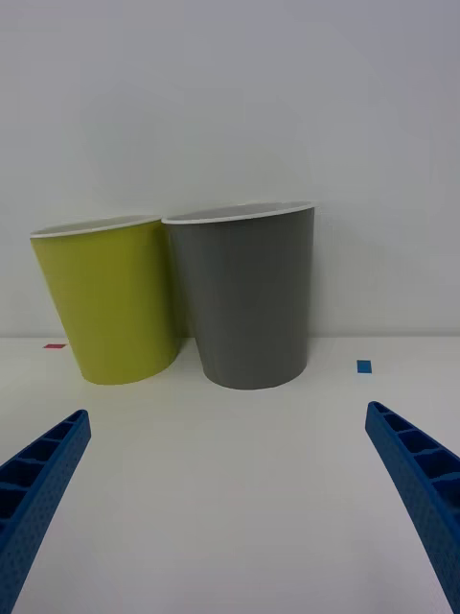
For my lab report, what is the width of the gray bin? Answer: That'd be about 161 millimeters.
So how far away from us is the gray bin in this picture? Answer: Its depth is about 446 millimeters.
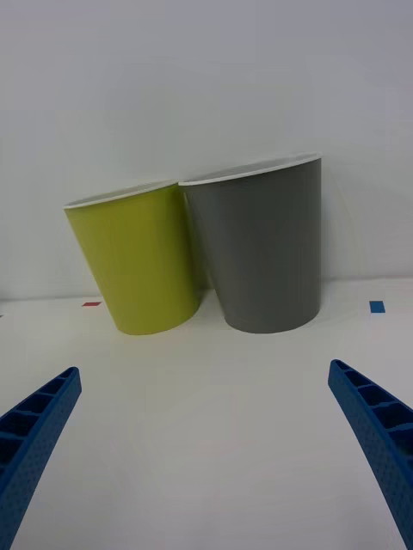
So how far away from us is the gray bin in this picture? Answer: Its depth is about 429 millimeters.
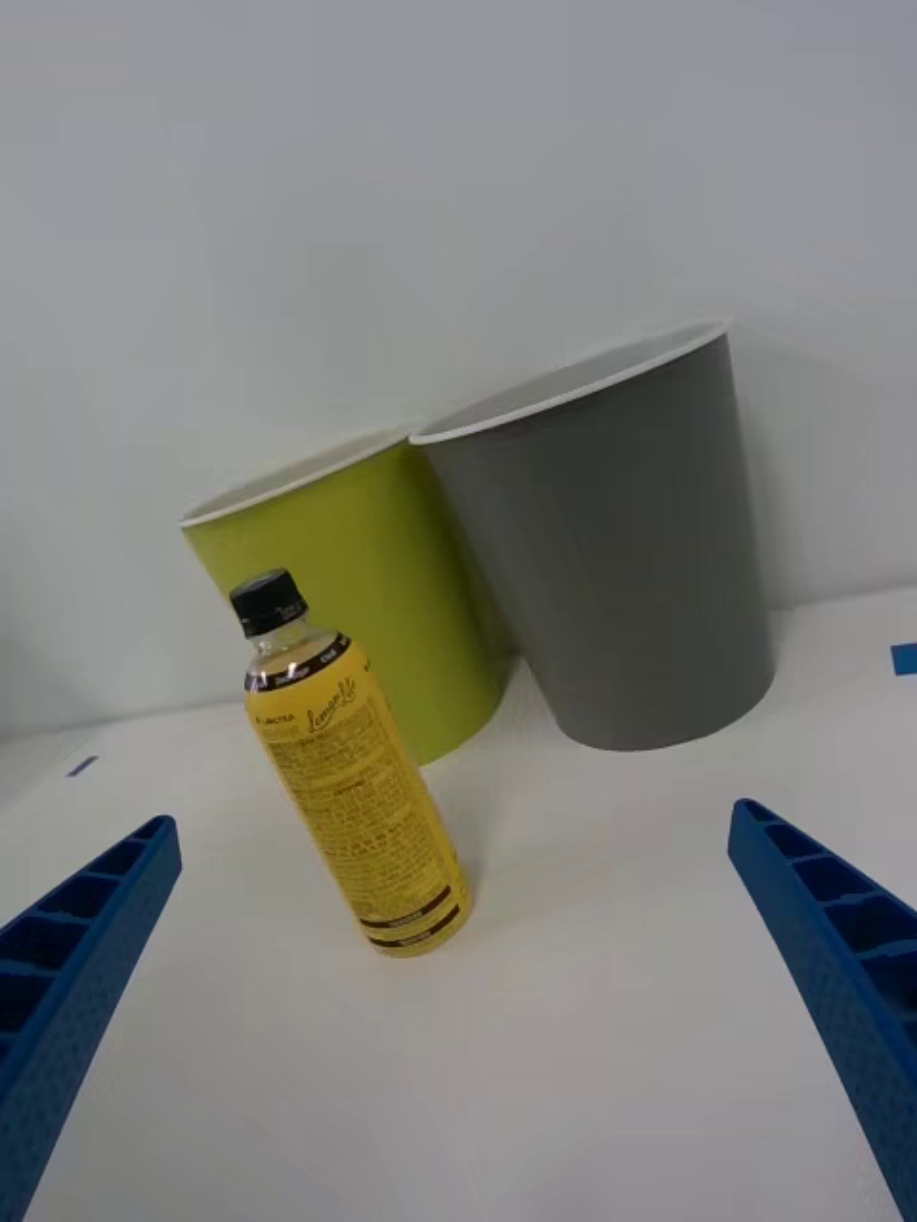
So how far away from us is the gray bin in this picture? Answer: Its depth is about 411 millimeters.
